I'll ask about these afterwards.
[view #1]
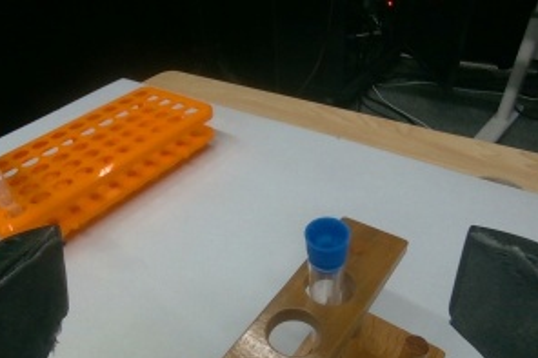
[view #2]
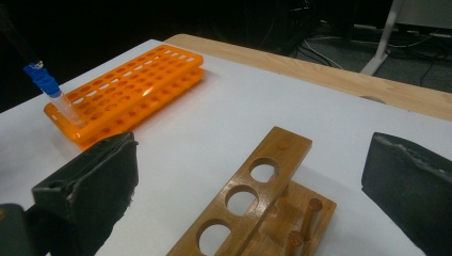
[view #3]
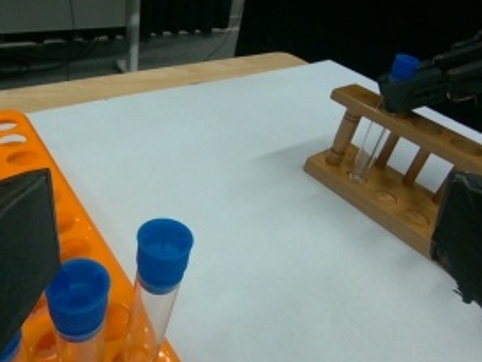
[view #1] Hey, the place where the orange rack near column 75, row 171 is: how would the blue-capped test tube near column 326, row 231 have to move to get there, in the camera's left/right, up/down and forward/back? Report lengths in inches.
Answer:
6.7 left / 1.9 up / 8.2 forward
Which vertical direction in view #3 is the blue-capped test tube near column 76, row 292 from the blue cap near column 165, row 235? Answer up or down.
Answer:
down
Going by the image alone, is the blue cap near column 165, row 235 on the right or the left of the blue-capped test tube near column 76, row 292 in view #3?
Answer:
right
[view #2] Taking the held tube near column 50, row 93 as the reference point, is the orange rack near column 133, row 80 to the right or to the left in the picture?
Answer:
right
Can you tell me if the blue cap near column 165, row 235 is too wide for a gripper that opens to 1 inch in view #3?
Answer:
No.
